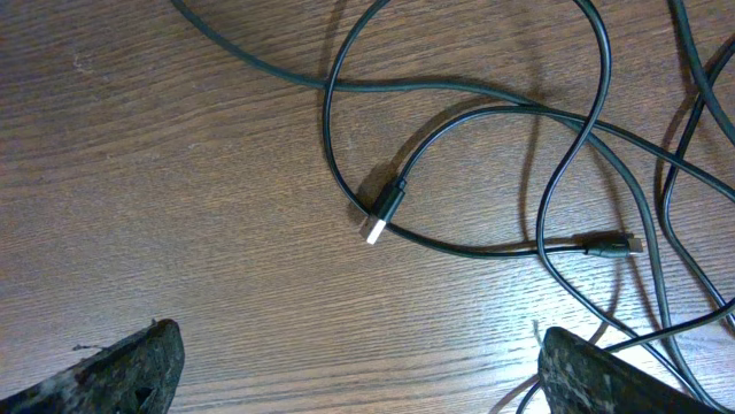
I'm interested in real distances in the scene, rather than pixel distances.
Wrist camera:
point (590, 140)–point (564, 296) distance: 0.082 metres
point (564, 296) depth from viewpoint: 0.199 metres
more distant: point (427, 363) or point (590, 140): Point (427, 363)
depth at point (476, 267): 0.198 metres
